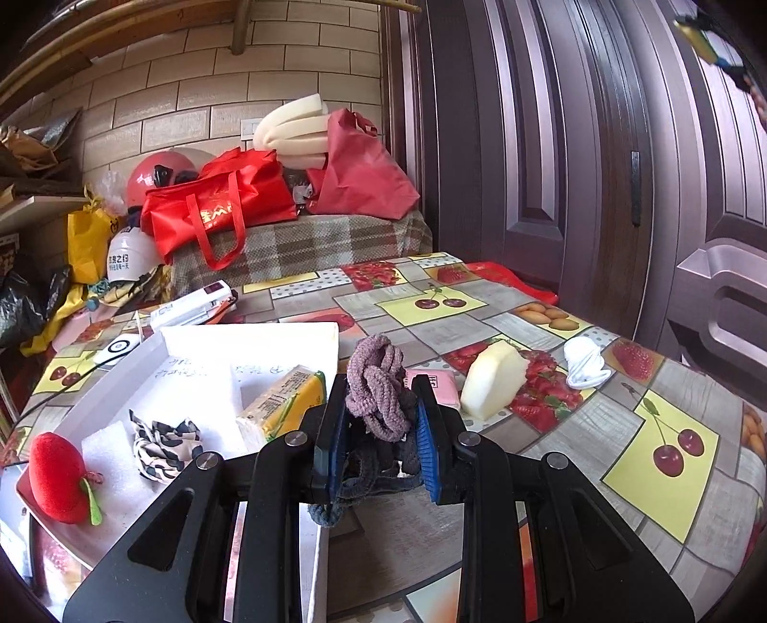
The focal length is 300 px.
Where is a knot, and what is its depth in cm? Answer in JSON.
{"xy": [377, 397], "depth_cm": 9.1}
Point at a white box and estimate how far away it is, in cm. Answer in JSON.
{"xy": [233, 358], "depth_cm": 31.9}
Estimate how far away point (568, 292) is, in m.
0.663
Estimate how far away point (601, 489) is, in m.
0.137
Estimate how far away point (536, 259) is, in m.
0.756
